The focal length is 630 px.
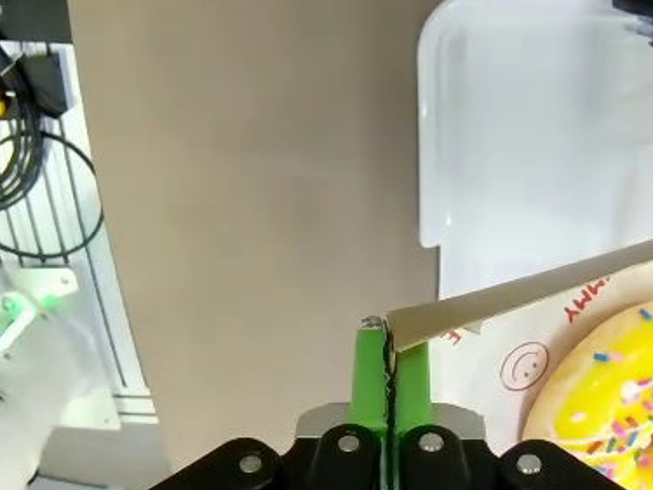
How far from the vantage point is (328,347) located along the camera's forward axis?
20.46 inches

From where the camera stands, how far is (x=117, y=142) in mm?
441

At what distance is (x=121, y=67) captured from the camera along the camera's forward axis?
41.4 centimetres

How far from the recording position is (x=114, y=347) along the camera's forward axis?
715 millimetres

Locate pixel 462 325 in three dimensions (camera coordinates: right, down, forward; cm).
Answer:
(3.1, 1.9, 14.3)

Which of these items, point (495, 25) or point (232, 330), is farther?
point (232, 330)

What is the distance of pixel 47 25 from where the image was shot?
1.718ft

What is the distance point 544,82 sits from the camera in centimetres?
40.2

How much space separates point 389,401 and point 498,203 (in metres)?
0.348

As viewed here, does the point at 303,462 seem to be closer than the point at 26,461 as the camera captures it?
Yes

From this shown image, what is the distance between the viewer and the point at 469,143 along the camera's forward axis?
0.426m

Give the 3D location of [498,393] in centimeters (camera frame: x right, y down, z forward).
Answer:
(4.4, 3.9, 15.8)

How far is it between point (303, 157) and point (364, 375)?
1.069 feet

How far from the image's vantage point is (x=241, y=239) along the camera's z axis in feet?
1.557

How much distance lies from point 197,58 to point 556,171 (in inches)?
10.47

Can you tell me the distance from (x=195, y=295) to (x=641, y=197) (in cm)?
35.8

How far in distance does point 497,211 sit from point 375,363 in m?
0.341

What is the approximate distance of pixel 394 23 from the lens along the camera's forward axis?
39.5 cm

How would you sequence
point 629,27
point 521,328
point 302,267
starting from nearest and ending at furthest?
point 521,328
point 629,27
point 302,267

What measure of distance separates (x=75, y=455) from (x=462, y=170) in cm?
90.8

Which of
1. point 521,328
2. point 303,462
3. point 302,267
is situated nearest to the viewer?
point 303,462

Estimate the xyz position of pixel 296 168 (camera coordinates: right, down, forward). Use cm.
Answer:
(-2.1, -5.4, 44.6)

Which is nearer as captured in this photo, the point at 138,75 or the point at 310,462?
the point at 310,462
